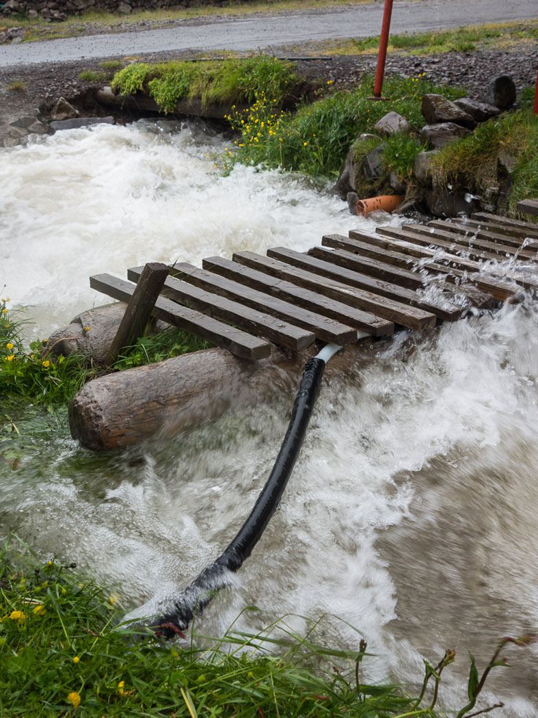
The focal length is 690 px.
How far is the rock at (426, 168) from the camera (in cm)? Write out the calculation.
Opposite edges: (427, 150), (421, 186)
Real size ≈ 37.2 cm
Apparent size = sqrt((427 - 421)^2 + (186 - 150)^2) = 36 px
Depth = focal length * real size / apparent size = 690 * 37.2 / 36 = 713.0 cm
